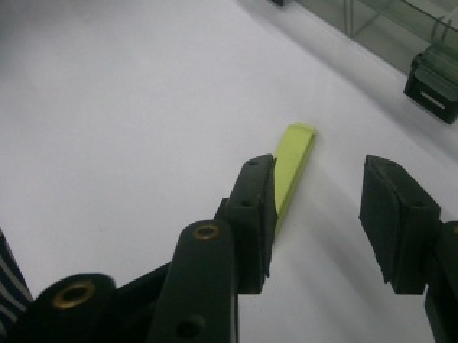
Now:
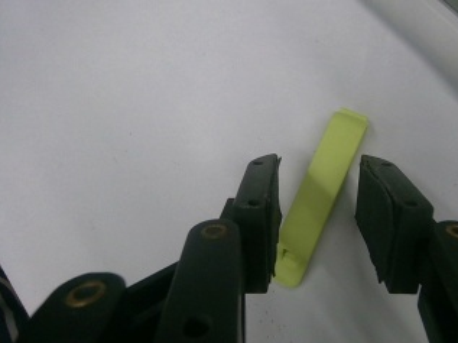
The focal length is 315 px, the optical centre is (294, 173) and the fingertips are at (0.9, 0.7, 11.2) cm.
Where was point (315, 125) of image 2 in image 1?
[277, 138]
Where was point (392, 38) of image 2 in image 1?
[333, 74]
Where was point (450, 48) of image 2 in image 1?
[373, 78]
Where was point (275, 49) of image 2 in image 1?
[246, 87]
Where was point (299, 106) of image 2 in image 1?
[265, 125]
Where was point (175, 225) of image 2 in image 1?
[169, 225]
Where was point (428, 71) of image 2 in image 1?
[359, 94]
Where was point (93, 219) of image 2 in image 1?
[100, 223]
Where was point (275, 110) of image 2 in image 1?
[246, 129]
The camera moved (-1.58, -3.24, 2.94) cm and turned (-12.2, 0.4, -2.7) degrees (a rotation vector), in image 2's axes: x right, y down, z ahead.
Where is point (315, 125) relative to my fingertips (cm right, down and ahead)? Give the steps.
Same point in image 1: (277, 138)
Lens distortion: small
With the camera's turn undone = (277, 138) rotated by (12.2, -0.4, 2.7) degrees = (277, 66)
Disparity in y = 66 − 125 = -59 px
Pixels from centre = 66 − 173 = -107 px
Depth = (focal length × move down − pixels from centre × move ahead) / disparity = (315 × (-3.24) − (-107) × 2.94) / (-59) = (-1020.6 − (-314.58)) / (-59) = -706.02 / (-59) = 12.0 cm
Right of the camera = (x − centre x) × depth / focal length = (315 − 294) × 12.0 / 315 = 0.8 cm
Down from the camera = (y − centre y) × depth / focal length = (125 − 173) × 12.0 / 315 = -1.8 cm
From the fingertips = (right, down, depth) − fingertips = (0.8, -1.8, 12.0) − (0.9, 0.7, 11.2) = (-0.1, -2.5, 0.8) cm
Between the fingers? no
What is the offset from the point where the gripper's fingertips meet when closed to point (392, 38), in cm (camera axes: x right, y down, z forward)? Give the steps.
Same point in image 1: (333, 74)
Lens distortion: small
With the camera's turn undone = (333, 74) rotated by (12.2, -0.4, 2.7) degrees = (341, -4)
Disparity in x = 341 − 392 = -51 px
Pixels from centre = 341 − 294 = 47 px
Depth = (focal length × move right − pixels from centre × move ahead) / disparity = (315 × (-1.58) − 47 × 2.94) / (-51) = (-497.7 − 138.18) / (-51) = -635.88 / (-51) = 12.5 cm
Right of the camera = (x − centre x) × depth / focal length = (392 − 294) × 12.5 / 315 = 3.9 cm
Down from the camera = (y − centre y) × depth / focal length = (38 − 173) × 12.5 / 315 = -5.4 cm
From the fingertips = (right, down, depth) − fingertips = (3.9, -5.4, 12.5) − (0.9, 0.7, 11.2) = (3.0, -6.1, 1.3) cm
Between the fingers? no
